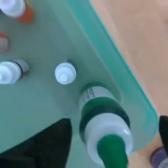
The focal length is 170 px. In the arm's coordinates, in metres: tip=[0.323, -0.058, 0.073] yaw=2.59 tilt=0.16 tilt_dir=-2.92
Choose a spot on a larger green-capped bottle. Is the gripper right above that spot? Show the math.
Larger green-capped bottle: pixel (104, 121)
Spot straight below the gripper: (116, 121)
Error right in the image ≈ -0.009 m
Error up in the image ≈ 0.007 m
Image right, in the arm's axes = (cos(yaw), sin(yaw)) = (cos(2.59), sin(2.59)) = (-0.852, 0.524)
Image up, in the arm's axes = (-sin(yaw), cos(yaw)) = (-0.524, -0.852)
Move = error right * image right + error up * image up = -0.009 * (-0.852, 0.524) + 0.007 * (-0.524, -0.852) = (0.004, -0.011) m
Target = tip + move = (0.323, -0.058) + (0.004, -0.011) = (0.327, -0.069) m
Distance to move = sqrt(0.004^2 + (-0.011)^2) = 0.012 m
Lined up (within 0.02 m)? 0.012 < 0.02, so yes
